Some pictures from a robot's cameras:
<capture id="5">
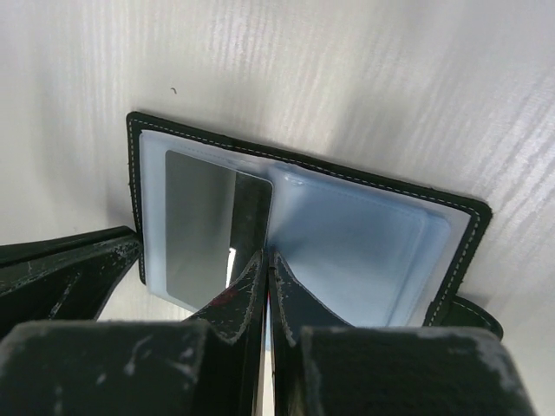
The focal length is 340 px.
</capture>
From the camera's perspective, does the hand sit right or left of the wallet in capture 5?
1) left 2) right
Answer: 1) left
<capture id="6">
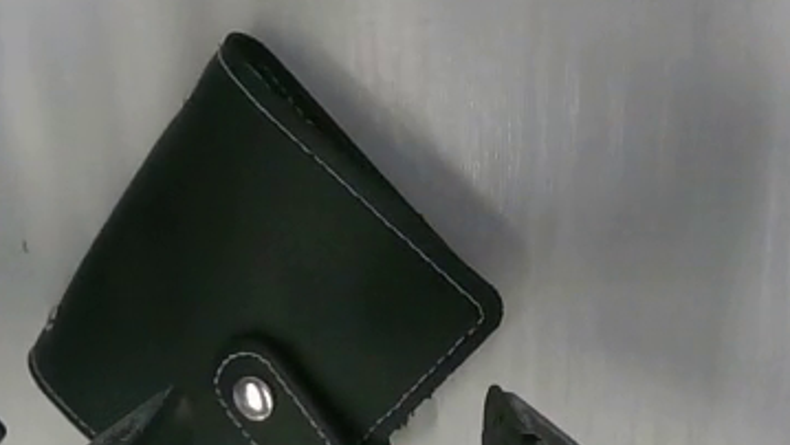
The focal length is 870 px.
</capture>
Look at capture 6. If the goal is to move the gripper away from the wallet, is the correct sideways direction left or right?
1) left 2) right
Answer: 2) right
